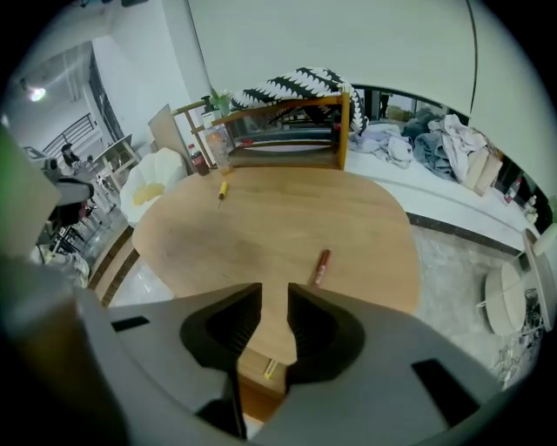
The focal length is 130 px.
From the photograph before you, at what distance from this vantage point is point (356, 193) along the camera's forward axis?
31.7 cm

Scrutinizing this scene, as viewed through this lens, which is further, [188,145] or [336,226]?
[188,145]

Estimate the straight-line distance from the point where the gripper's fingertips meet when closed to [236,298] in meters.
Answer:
0.041

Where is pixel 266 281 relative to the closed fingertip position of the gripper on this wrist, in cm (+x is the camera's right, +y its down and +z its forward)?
(-0.9, 5.1, 10.8)

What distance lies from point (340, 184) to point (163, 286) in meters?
0.545

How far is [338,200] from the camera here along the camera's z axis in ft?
1.020

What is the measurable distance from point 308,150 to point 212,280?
2.339 ft

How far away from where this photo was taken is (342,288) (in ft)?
0.595

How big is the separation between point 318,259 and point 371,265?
3.76 inches

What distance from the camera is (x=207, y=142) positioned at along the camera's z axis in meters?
0.433

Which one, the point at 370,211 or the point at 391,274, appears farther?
the point at 370,211

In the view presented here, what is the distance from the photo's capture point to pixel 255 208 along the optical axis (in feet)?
1.138

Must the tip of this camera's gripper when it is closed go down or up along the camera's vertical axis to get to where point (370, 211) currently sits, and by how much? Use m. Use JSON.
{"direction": "up", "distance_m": 0.077}

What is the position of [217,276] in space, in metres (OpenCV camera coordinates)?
(-0.115, 0.108, 0.235)

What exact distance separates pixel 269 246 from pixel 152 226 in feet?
1.625

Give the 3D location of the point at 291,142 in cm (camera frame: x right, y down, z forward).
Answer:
(8.7, -45.0, 68.5)

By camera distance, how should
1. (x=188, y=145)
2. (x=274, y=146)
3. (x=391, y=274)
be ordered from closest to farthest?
(x=391, y=274), (x=274, y=146), (x=188, y=145)

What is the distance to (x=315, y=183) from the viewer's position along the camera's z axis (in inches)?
14.81

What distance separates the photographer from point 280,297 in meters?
0.193

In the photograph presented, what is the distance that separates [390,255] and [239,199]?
397mm

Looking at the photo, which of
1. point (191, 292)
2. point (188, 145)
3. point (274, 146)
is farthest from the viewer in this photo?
point (188, 145)

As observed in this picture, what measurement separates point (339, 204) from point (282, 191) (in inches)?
6.43

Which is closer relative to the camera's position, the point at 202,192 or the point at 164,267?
the point at 164,267

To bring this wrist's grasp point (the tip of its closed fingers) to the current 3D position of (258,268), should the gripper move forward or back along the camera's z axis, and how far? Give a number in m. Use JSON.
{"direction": "forward", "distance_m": 0.127}

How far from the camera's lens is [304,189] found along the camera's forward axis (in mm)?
366

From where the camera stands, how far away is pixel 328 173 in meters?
0.402

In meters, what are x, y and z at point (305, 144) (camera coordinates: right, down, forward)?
(0.165, -0.425, 0.657)
